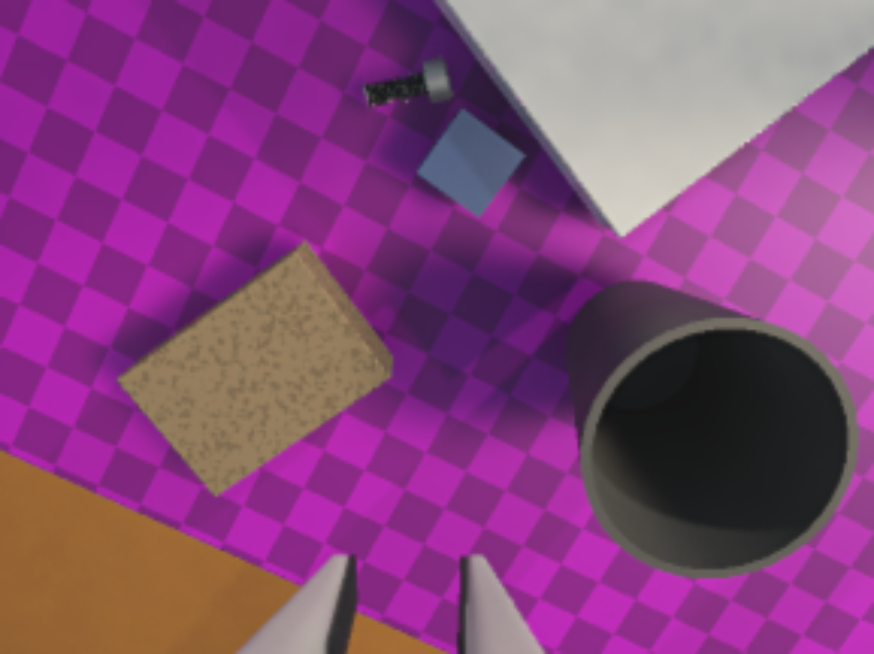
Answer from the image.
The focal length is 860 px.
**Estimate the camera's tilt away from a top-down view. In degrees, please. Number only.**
15

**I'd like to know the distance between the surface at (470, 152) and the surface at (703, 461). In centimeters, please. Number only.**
13.6

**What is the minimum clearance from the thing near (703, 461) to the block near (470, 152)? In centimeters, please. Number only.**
5.5

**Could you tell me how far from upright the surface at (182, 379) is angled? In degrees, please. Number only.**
90

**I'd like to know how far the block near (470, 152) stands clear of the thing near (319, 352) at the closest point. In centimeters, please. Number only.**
5.2

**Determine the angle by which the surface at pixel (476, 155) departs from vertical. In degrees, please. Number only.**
90

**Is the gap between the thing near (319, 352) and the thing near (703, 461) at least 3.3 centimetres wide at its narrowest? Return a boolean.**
True

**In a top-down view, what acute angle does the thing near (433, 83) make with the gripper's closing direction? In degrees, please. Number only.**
12

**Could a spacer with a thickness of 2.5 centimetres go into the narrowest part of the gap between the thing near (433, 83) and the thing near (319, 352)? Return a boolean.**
True

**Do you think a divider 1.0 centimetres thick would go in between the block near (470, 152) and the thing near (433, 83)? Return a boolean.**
False

